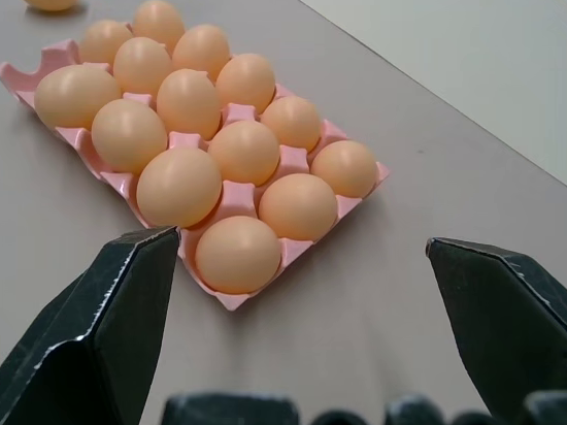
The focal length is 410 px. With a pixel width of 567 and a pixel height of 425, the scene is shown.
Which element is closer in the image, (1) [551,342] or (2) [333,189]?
(1) [551,342]

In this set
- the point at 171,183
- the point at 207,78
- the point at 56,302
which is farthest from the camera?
the point at 207,78

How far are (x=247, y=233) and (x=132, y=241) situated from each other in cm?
12.0

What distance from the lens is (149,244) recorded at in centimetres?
8.0

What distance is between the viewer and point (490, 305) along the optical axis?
0.077 m

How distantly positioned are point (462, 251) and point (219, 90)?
21.7 centimetres

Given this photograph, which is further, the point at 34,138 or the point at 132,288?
the point at 34,138

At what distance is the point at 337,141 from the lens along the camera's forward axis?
10.64 inches

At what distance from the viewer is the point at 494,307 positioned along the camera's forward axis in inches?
2.98

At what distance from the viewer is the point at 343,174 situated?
23.7 centimetres

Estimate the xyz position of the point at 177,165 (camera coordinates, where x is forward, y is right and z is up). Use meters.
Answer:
(0.205, -0.053, 0.024)

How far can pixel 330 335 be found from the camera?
0.675 feet

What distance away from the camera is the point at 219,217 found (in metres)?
0.214

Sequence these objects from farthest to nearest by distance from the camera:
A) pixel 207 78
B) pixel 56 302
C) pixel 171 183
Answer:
1. pixel 207 78
2. pixel 171 183
3. pixel 56 302

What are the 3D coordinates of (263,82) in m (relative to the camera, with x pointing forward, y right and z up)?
(0.275, -0.014, 0.088)

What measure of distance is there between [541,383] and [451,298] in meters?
0.030

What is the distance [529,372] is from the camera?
0.219ft

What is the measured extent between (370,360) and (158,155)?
14.9 centimetres

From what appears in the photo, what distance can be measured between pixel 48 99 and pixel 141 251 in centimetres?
20.4

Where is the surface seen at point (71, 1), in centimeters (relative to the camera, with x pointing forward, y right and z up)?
(35.5, -18.7, 18.6)

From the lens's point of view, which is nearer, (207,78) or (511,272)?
(511,272)

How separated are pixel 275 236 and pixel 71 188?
0.448 ft

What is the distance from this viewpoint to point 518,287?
0.069 metres
